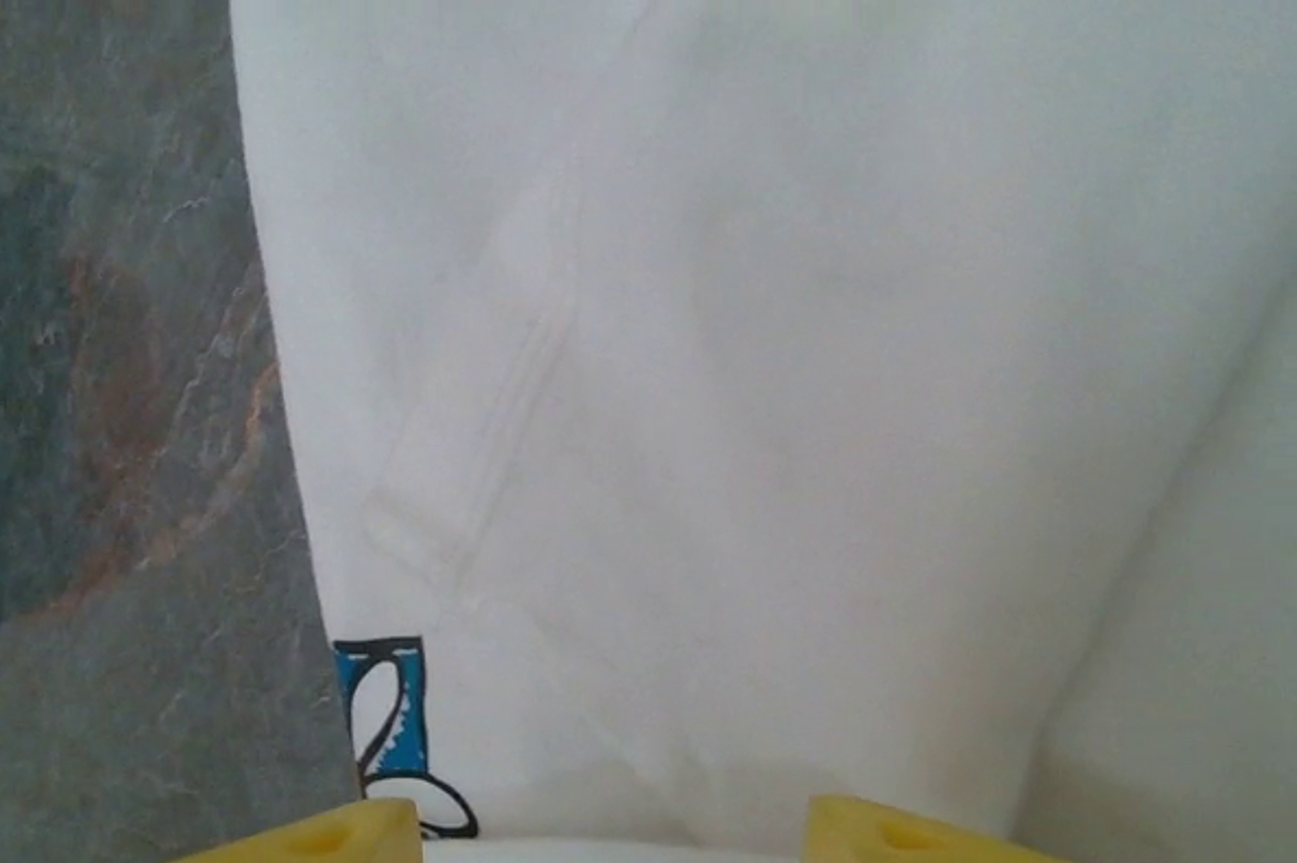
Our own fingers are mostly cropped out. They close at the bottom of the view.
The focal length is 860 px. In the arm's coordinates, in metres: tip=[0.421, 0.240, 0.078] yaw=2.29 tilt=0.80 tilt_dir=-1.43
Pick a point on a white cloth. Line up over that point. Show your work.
White cloth: at (757, 360)
Going straight down, the gripper lands at: (789, 749)
Gap right in the image ~ -0.007 m
Gap up in the image ~ 0.056 m
Image right, in the arm's axes = (cos(yaw), sin(yaw)) = (cos(2.29), sin(2.29)) = (-0.659, 0.752)
Image up, in the arm's axes = (-sin(yaw), cos(yaw)) = (-0.752, -0.659)
Move = gap right * image right + gap up * image up = -0.007 * (-0.659, 0.752) + 0.056 * (-0.752, -0.659) = (-0.037, -0.042) m
Goal = tip + move = (0.421, 0.240) + (-0.037, -0.042) = (0.384, 0.198) m
Length of the move = sqrt((-0.037)**2 + (-0.042)**2) = 0.056 m
Lined up before the move (within 0.02 m)? 0.056 >= 0.02, so no
